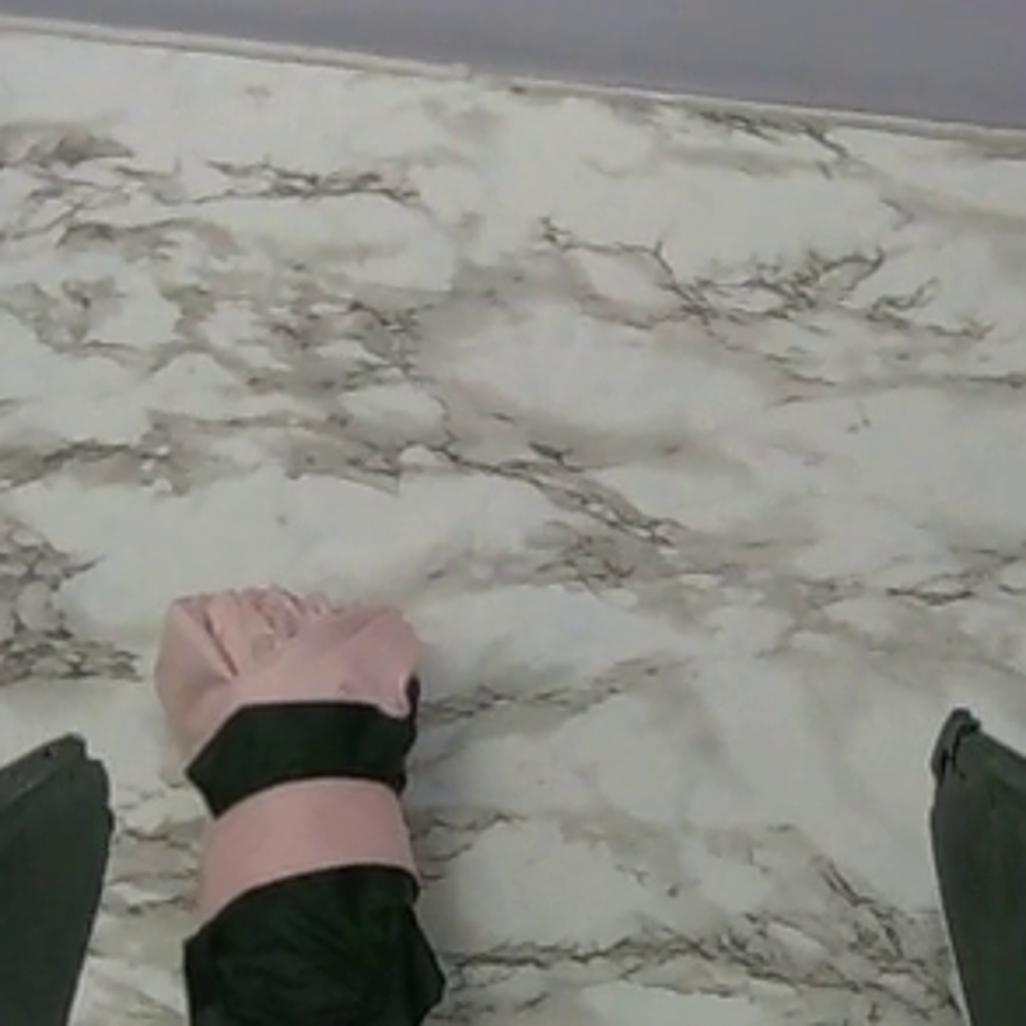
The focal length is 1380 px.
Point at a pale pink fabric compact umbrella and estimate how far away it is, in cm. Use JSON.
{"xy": [288, 691], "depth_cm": 44.0}
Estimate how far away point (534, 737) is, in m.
0.492
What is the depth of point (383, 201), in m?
0.621
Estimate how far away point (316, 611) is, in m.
0.471
